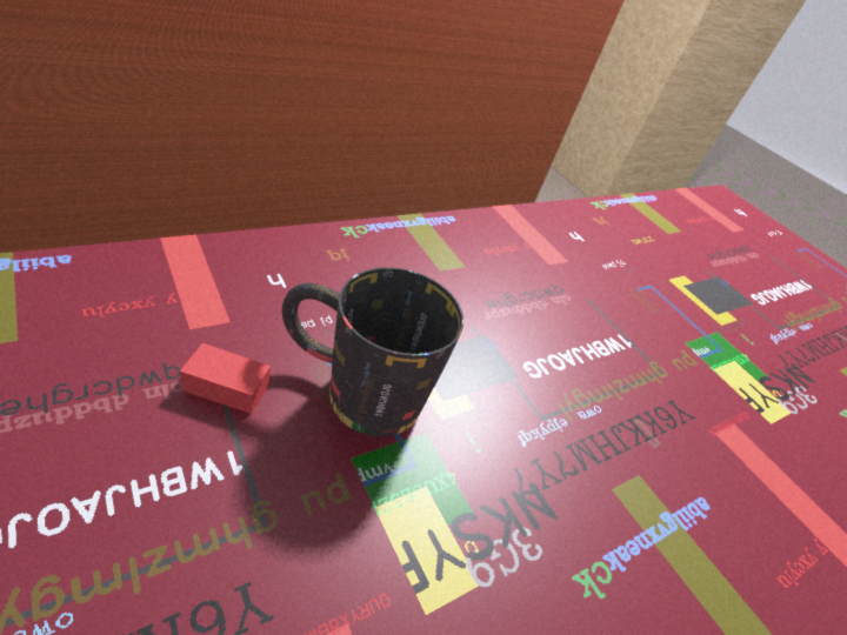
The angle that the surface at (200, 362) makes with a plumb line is 90°.
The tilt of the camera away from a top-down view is 49°.
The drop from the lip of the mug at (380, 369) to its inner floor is 79mm.
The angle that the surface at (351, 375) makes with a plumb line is 3°.
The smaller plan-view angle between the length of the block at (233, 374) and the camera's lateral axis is 13°.
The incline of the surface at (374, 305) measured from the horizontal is 87°.
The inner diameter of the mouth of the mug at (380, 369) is 71mm.
